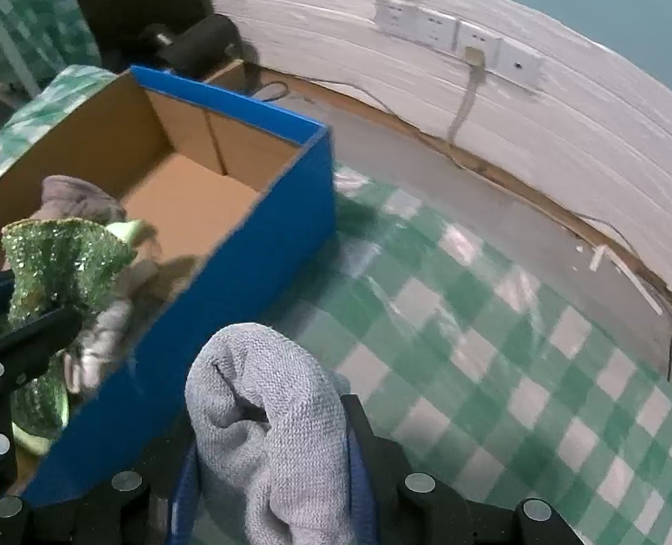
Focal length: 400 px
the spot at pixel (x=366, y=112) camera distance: 0.934 meters
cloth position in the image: (x=59, y=268)
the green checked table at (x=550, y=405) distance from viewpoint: 0.270 meters
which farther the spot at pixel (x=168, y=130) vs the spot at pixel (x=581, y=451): The spot at pixel (x=168, y=130)
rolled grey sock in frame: Yes
